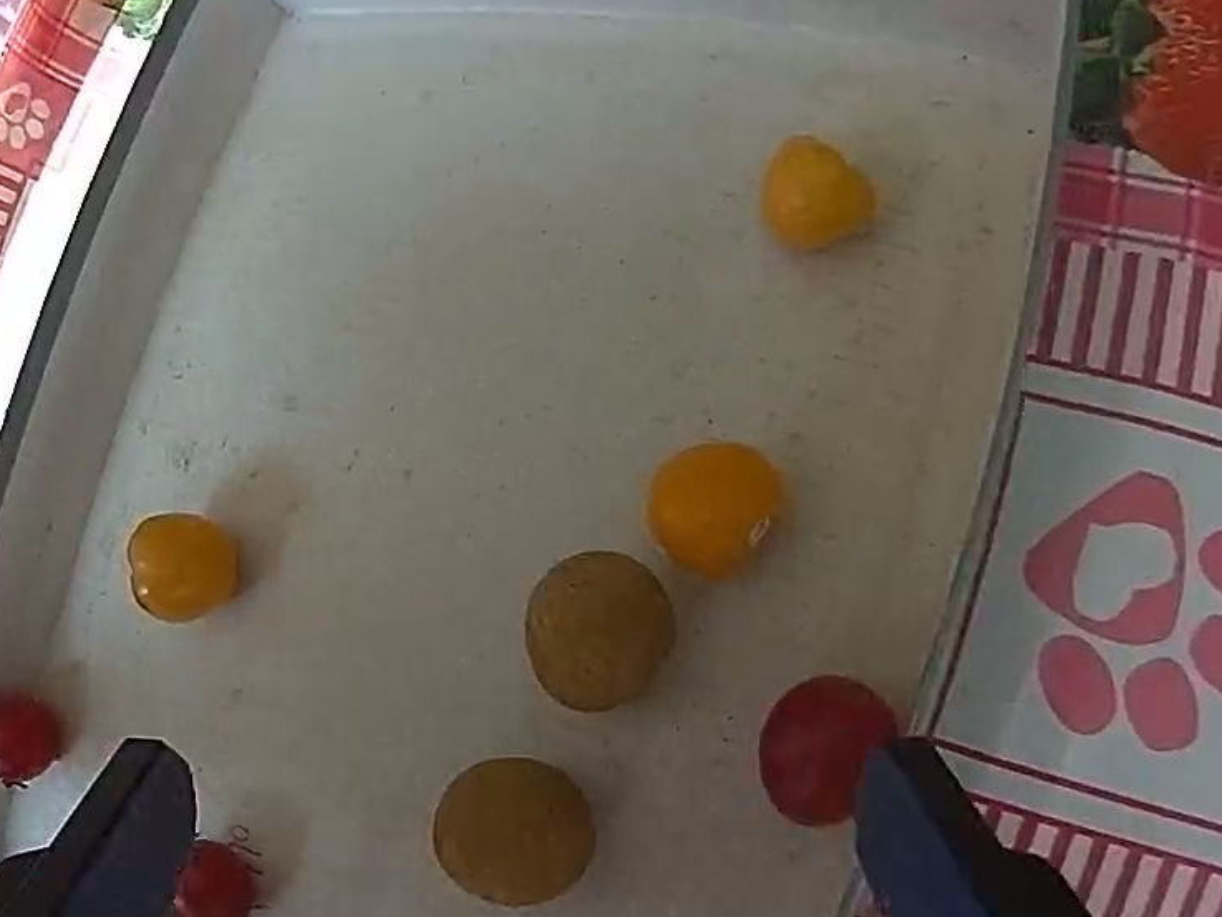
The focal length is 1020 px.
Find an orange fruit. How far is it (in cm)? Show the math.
Pixel: (717, 496)
Opposite edges: (664, 551), (761, 454)
Size in pixels = sqrt((761 - 664)^2 + (551 - 454)^2) = 137 px
Actual size ≈ 2.2 cm
Distance = focal length * actual size / size in pixels = 1020 * 2.2 / 137 = 16.4 cm
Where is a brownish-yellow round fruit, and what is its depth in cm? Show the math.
Pixel: (597, 616)
Opposite edges: (580, 553), (618, 704)
Size in pixels = sqrt((618 - 580)^2 + (704 - 553)^2) = 156 px
Actual size ≈ 2.5 cm
Distance = focal length * actual size / size in pixels = 1020 * 2.5 / 156 = 16.3 cm
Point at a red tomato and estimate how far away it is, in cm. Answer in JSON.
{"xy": [828, 720], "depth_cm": 14.6}
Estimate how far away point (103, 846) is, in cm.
8.6
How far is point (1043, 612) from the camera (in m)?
0.151
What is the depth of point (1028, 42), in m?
0.157
